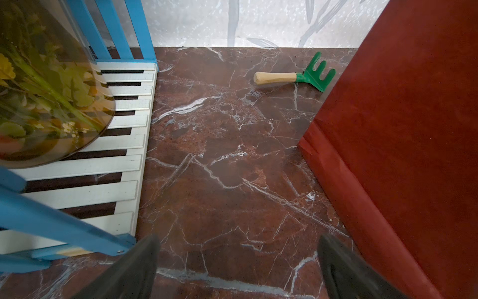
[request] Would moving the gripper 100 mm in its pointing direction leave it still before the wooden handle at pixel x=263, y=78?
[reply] yes
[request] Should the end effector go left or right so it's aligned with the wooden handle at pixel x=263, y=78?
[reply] The wooden handle at pixel x=263, y=78 is positioned to the gripper's right.
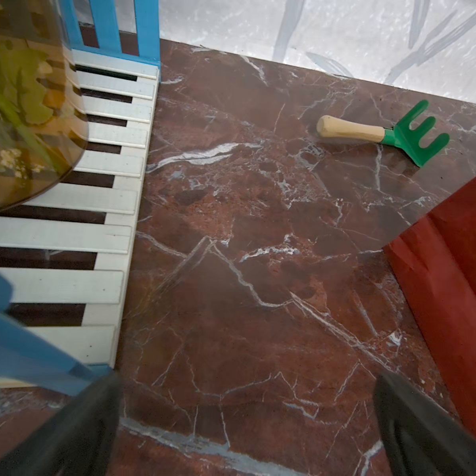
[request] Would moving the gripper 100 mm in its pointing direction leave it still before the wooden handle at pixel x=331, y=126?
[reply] yes
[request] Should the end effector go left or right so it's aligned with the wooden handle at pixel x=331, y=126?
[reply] The wooden handle at pixel x=331, y=126 is positioned to the gripper's right.
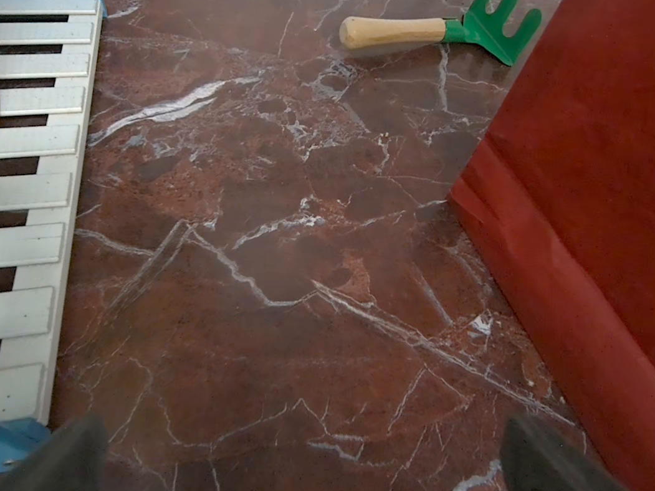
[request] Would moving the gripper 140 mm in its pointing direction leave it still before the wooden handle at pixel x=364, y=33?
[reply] yes
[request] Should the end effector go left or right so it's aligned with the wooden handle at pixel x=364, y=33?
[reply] The wooden handle at pixel x=364, y=33 is positioned to the gripper's right.
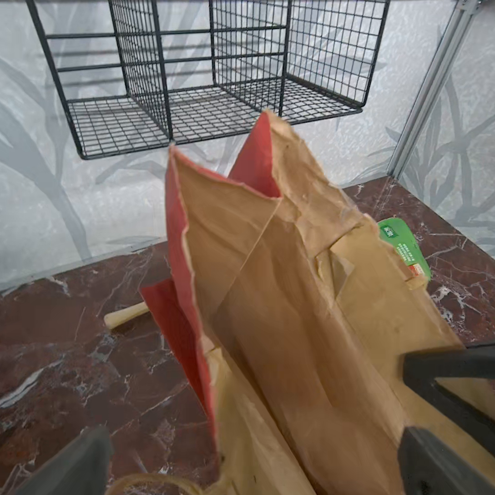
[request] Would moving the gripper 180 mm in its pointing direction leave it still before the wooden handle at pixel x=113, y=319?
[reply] yes
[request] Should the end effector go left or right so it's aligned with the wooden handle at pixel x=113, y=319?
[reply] The wooden handle at pixel x=113, y=319 is positioned to the gripper's left.
